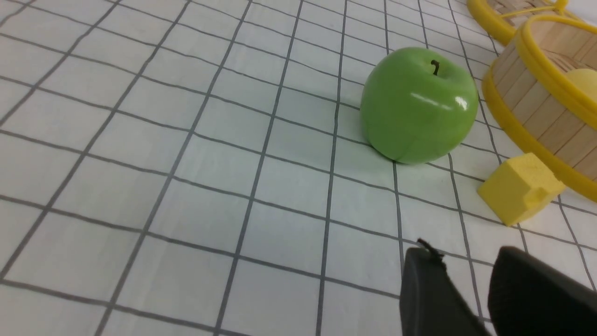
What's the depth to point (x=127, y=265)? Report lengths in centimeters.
around 20.1 centimeters
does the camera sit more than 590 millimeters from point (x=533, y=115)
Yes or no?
no
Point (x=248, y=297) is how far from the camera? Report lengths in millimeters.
around 207 millimeters
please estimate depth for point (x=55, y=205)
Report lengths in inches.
around 8.3 inches
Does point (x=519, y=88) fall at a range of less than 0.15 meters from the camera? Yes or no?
no
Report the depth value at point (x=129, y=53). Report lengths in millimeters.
around 302 millimeters
